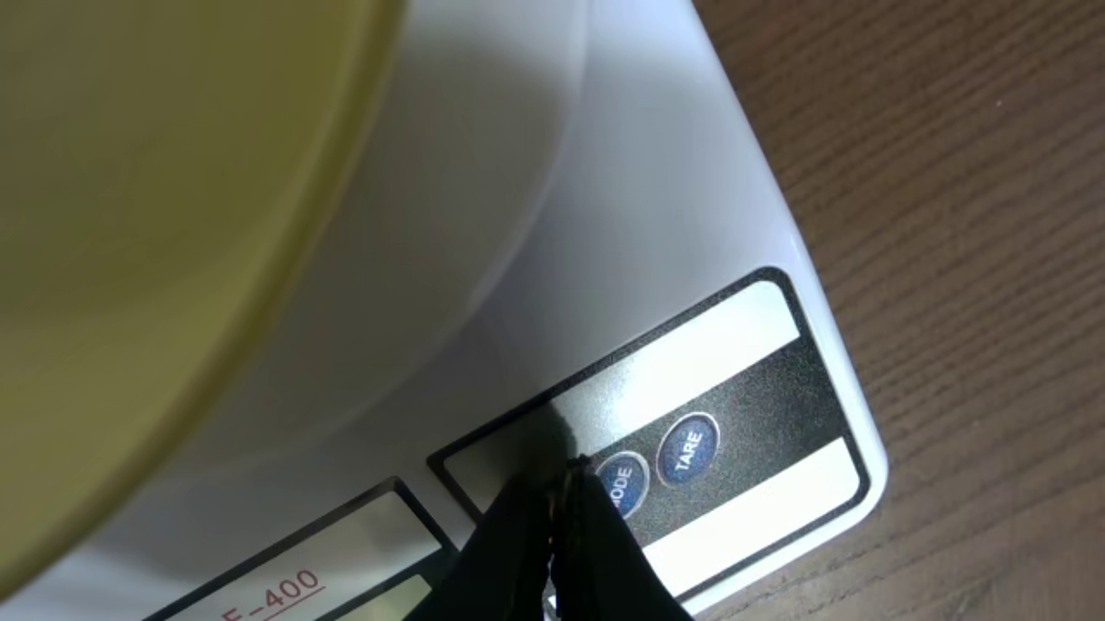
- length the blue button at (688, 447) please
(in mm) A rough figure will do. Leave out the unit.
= 15
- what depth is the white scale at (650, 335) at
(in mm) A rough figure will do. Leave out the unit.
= 93
